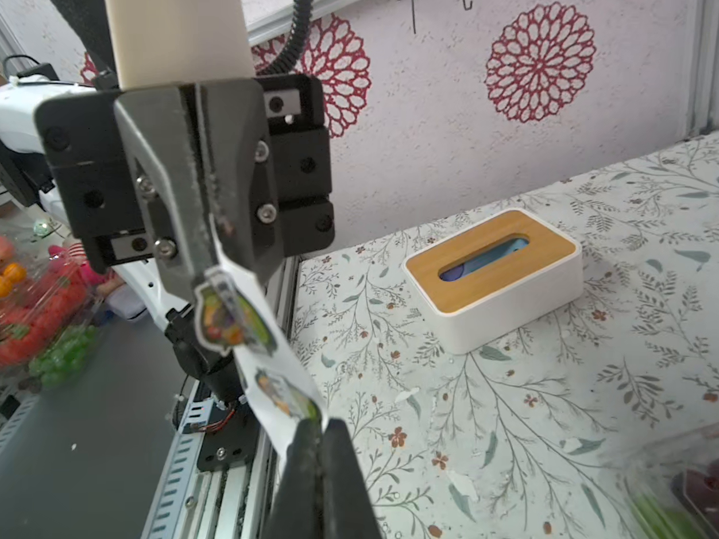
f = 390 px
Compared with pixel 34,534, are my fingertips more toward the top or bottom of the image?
Top.

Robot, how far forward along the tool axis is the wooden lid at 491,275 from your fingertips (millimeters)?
310 millimeters.

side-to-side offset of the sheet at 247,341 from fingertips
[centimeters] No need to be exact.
Left: 2 centimeters.

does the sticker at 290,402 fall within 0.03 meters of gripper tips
Yep.

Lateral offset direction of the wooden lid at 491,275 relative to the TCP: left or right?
Right.

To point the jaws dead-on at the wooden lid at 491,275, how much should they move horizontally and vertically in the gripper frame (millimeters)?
Right: 191 millimeters and down: 159 millimeters.

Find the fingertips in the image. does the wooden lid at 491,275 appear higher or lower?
Higher.

